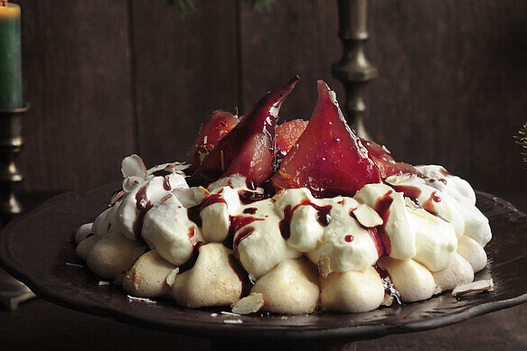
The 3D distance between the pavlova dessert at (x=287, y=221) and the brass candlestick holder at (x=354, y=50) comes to 355 millimetres.
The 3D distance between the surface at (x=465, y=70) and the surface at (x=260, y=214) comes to 751 millimetres.
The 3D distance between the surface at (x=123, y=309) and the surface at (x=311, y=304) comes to 97 millimetres.
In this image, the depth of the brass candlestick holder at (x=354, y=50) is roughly 1234 millimetres.
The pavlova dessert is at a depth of 901 millimetres.
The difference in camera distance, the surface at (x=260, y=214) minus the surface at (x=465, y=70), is -719 millimetres.
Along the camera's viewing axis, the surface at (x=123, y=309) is 873 millimetres out.
